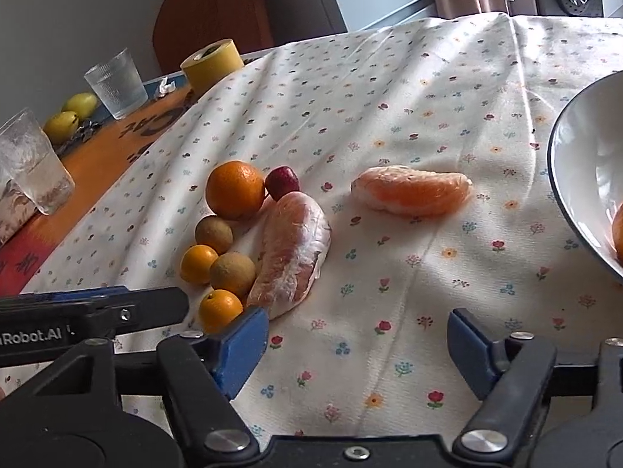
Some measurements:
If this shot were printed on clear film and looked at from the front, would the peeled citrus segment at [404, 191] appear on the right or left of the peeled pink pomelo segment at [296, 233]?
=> right
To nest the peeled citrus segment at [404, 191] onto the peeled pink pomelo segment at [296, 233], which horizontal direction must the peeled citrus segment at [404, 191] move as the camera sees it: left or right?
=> left
